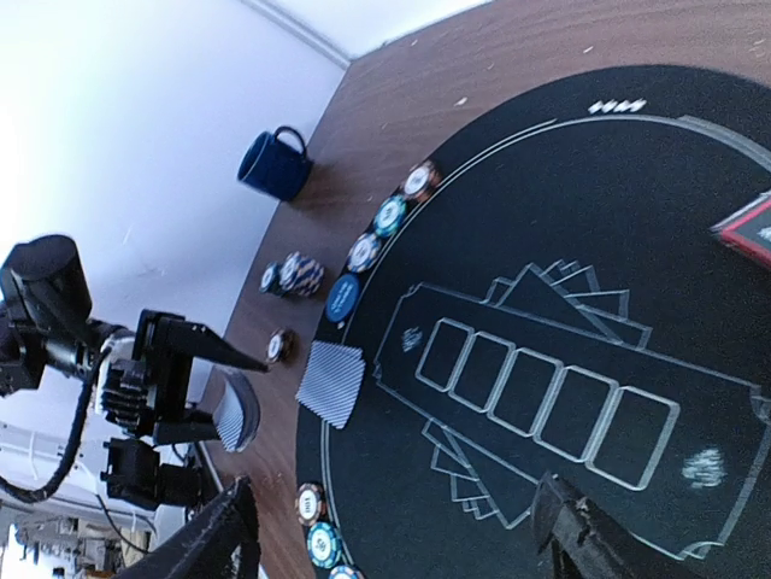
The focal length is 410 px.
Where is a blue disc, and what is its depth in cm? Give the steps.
Location: (343, 296)
Opposite edges: (331, 321), (354, 275)
Apparent size = √((354 - 331)² + (321 - 275)²) = 51 px
Real size ≈ 5.0 cm
Depth = focal length · real size / apparent size = 410 · 5.0 / 51 = 40.2 cm
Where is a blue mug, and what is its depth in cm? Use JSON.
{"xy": [277, 169], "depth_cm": 56.6}
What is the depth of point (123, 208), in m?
0.564
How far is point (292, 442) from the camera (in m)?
0.385
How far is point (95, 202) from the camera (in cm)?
53.4
